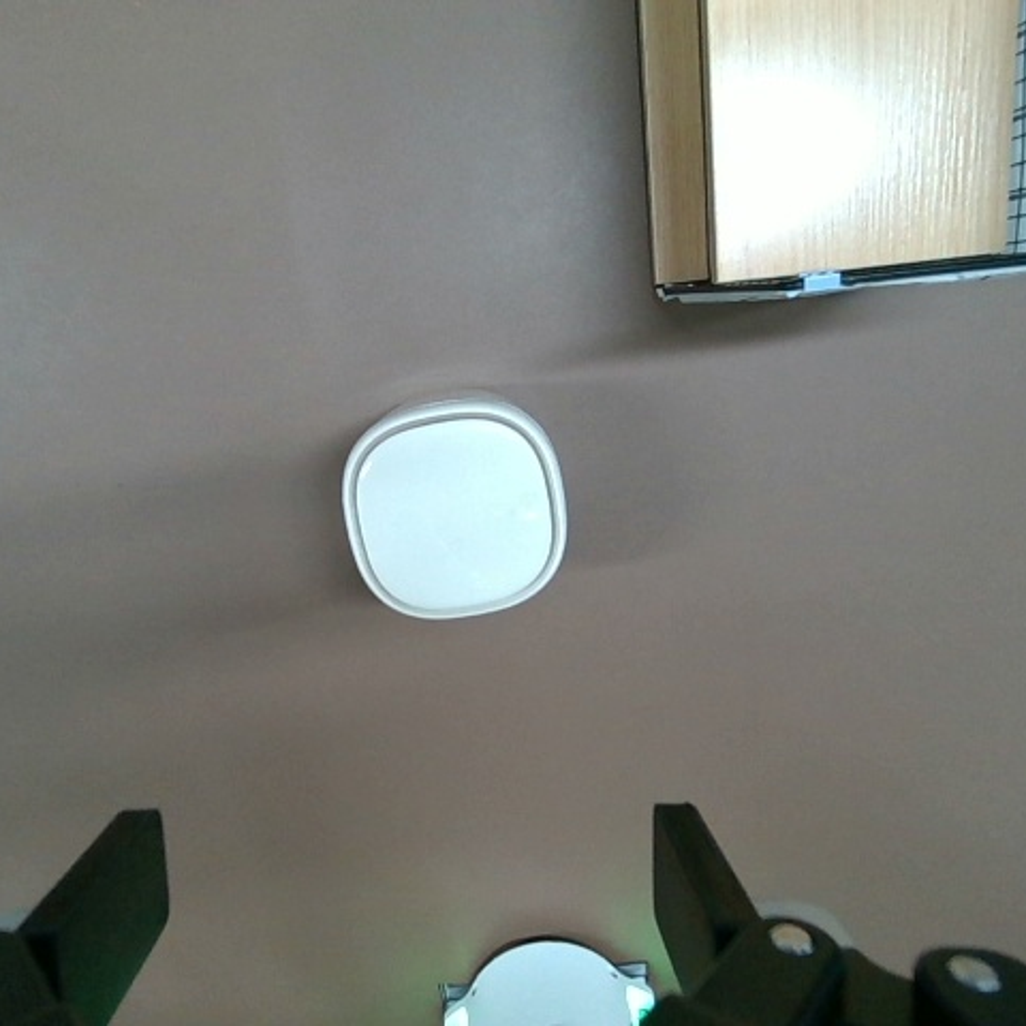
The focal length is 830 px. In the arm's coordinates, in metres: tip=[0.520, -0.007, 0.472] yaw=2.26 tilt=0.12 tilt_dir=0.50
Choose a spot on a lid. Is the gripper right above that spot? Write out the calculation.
Lid: pixel (452, 492)
Going straight down, the gripper lands at: (467, 459)
Offset right in the picture ≈ -0.010 m
Offset up in the picture ≈ -0.020 m
Picture right, in the arm's axes = (cos(yaw), sin(yaw)) = (cos(2.26), sin(2.26)) = (-0.636, 0.772)
Picture up, in the arm's axes = (-sin(yaw), cos(yaw)) = (-0.772, -0.636)
Move = offset right · picture right + offset up · picture up = -0.010 · (-0.636, 0.772) + (-0.020) · (-0.772, -0.636) = (0.022, 0.005) m
Goal = tip + move = (0.520, -0.007) + (0.022, 0.005) = (0.542, -0.002) m
Distance to move = √(0.022² + 0.005²) = 0.023 m
Lined up (within 0.02 m)? 0.023 ≥ 0.02, so no
